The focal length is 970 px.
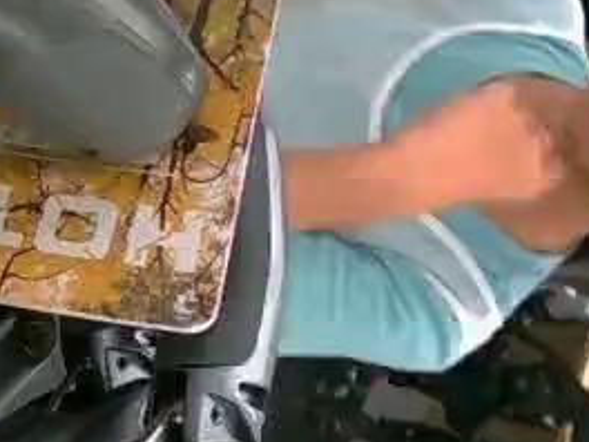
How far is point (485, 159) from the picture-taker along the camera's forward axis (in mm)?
726

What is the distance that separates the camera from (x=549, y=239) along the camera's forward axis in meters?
0.766

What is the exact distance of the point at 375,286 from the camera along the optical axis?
29.53 inches

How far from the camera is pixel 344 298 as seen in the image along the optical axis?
29.31 inches

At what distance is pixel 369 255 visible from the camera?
2.487ft

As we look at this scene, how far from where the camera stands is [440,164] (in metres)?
0.726

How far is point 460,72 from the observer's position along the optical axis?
792mm
